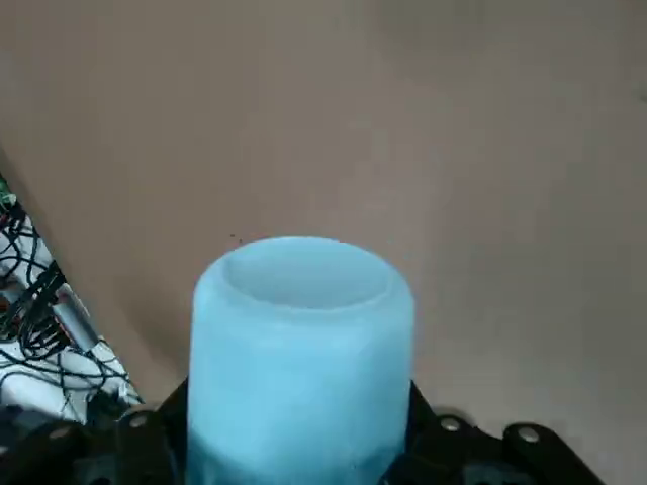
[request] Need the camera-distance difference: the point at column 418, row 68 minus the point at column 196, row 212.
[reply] -0.134m
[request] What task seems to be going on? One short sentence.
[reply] The gripper seems to be picking up or moving an object over a plain surface.
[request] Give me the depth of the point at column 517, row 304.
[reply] 0.416m
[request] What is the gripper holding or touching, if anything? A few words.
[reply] A light blue, cup-like object
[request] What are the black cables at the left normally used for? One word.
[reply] Wiring
